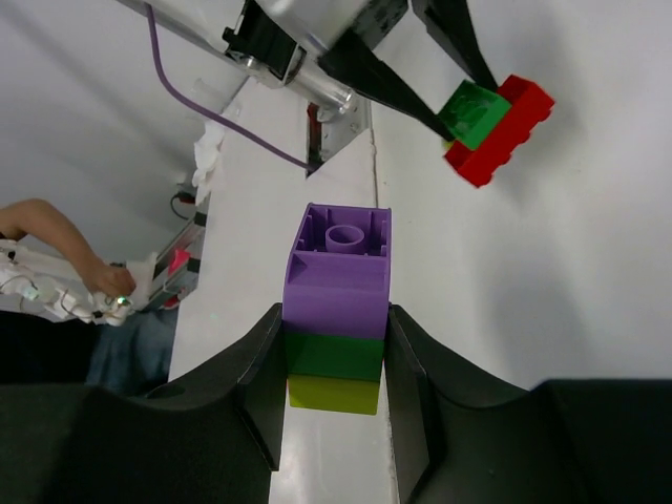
| the purple lego at [337, 278] width | 31 mm. |
| farther object (the lime brick at [311, 393] | the green brick at [475, 109]) | The green brick. |
| the purple lego at [337, 278] camera distance | 123 mm. |
